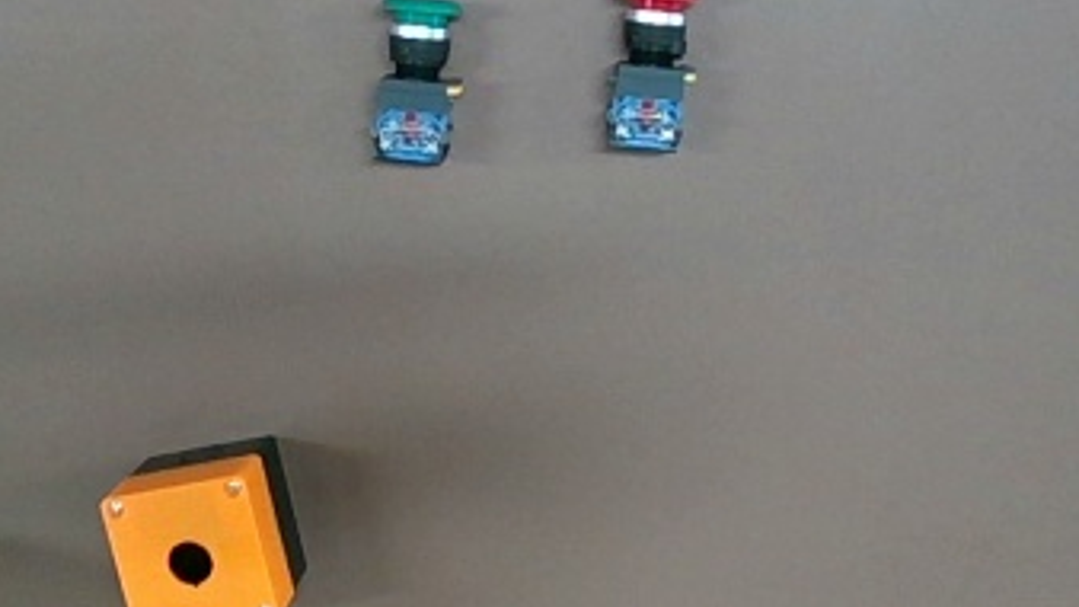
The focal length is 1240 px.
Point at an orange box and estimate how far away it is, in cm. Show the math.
Pixel: (205, 531)
Edges: (115, 565), (296, 523)
Apparent span = sqrt((296 - 115)**2 + (565 - 523)**2) = 186 px
Physical span ~ 8.8 cm
Distance from the camera = focal length * physical span / apparent span = 1240 * 8.8 / 186 = 58.7 cm
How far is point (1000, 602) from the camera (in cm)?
65.3
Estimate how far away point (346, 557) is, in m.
0.654
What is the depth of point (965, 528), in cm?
64.6
